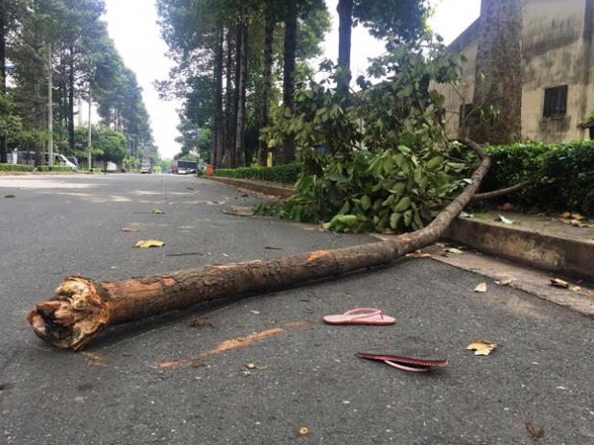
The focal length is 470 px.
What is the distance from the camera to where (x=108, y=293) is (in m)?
2.14

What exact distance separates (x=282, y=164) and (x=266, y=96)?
16.6 ft

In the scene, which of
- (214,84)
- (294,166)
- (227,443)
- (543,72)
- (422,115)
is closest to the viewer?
(227,443)

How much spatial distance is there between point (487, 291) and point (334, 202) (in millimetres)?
3065

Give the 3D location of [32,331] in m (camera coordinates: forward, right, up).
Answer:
(2.24, -1.26, -0.52)

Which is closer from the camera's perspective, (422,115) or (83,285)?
(83,285)

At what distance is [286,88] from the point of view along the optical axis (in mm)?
15335

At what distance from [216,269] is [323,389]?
1.15 m

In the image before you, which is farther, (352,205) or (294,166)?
(294,166)

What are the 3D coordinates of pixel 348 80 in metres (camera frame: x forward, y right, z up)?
(6.75, 0.75, 2.06)

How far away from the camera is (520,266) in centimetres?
388

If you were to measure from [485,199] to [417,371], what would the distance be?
4.00 m

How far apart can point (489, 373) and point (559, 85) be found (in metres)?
15.7

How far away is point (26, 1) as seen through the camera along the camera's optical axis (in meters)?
29.9

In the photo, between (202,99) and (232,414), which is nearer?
(232,414)

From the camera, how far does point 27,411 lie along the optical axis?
5.13 feet

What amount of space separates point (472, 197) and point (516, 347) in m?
3.24

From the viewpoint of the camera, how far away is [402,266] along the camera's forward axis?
3811 mm

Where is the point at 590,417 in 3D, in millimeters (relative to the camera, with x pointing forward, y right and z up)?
(1579, 993, -660)

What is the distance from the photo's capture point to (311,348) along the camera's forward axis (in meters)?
2.13

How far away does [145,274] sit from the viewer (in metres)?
3.27

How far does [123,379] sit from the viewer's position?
71.0 inches

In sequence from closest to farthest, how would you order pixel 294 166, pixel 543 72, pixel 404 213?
pixel 404 213 < pixel 294 166 < pixel 543 72
